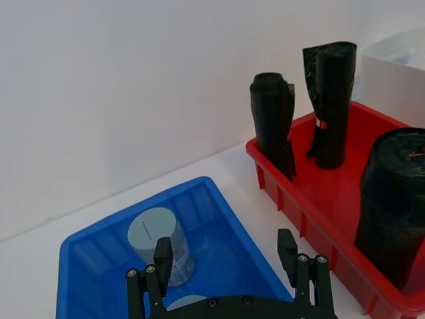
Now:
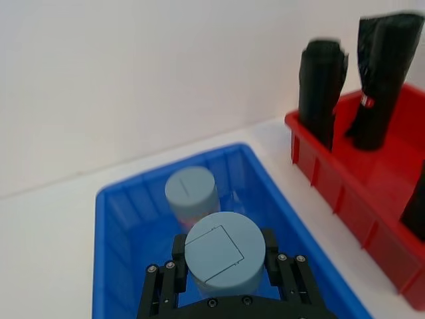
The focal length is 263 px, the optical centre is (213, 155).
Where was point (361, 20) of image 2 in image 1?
[305, 49]
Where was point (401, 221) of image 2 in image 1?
[355, 245]
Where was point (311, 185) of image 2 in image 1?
[278, 210]
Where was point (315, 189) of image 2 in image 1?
[282, 213]
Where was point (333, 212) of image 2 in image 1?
[300, 236]
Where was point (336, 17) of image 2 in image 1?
[286, 45]
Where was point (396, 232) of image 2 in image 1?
[350, 256]
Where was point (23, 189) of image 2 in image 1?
out of view
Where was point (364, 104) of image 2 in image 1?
[318, 126]
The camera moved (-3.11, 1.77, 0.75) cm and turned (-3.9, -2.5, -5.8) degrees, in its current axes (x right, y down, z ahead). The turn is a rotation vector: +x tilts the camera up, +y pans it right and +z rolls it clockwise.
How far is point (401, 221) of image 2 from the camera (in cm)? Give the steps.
Same point in image 1: (355, 245)
Lens distortion: small
Corrected for the turn = (355, 245) rotated by (3.9, 2.5, 5.8) degrees = (358, 242)
Shift in x = 358 - 401 = -43 px
Pixels from centre = 358 - 213 = 145 px
Depth = (focal length * move right - pixels from centre * move ahead) / shift = (263 * (-3.11) - 145 * 0.75) / (-43) = (-817.93 - 108.75) / (-43) = -926.68 / (-43) = 21.6 cm
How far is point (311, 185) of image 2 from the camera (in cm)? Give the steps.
Same point in image 1: (278, 210)
Lens distortion: small
Corrected for the turn = (278, 210) rotated by (3.9, 2.5, 5.8) degrees = (284, 199)
Shift in x = 284 - 311 = -27 px
Pixels from centre = 284 - 213 = 71 px
Depth = (focal length * move right - pixels from centre * move ahead) / shift = (263 * (-3.11) - 71 * 0.75) / (-27) = (-817.93 - 53.25) / (-27) = -871.18 / (-27) = 32.3 cm
